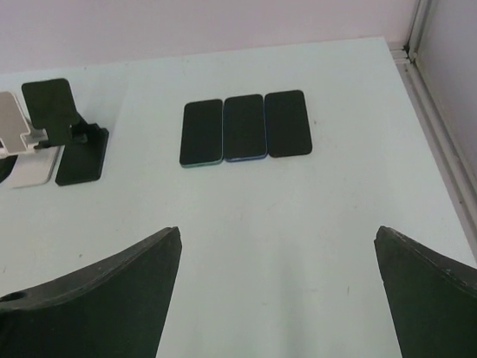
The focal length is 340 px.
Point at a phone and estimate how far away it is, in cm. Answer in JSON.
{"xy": [244, 111], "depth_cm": 58.7}
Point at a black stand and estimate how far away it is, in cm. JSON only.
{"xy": [49, 98], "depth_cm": 48.6}
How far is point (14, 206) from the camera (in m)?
0.519
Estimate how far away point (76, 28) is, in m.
0.647
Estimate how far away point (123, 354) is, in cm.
9.7
